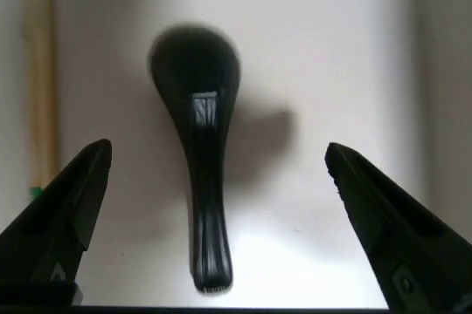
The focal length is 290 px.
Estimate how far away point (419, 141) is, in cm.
17.5
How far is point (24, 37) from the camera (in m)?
0.160
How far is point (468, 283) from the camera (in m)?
0.063
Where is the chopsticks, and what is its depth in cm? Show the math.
Pixel: (39, 87)
Endpoints: (29, 95), (57, 94)
Span in the image = sqrt((57 - 29)^2 + (95 - 94)^2) = 28 px
Physical span ≈ 1.5 cm
Distance from the camera = focal length * physical span / span in the image = 290 * 1.5 / 28 = 15.5 cm
